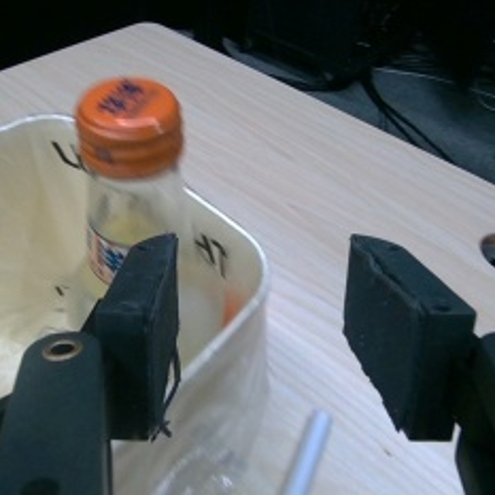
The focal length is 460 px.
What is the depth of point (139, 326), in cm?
7.1
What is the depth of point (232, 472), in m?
0.187
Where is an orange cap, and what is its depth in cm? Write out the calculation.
Location: (128, 109)
Edge pixels: (79, 133), (181, 121)
Apparent size = √((181 − 79)² + (133 − 121)²) = 103 px
Physical size ≈ 2.6 cm
Distance = focal length × physical size ÷ apparent size = 460 × 2.6 ÷ 103 = 11.6 cm
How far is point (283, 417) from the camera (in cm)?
28.1
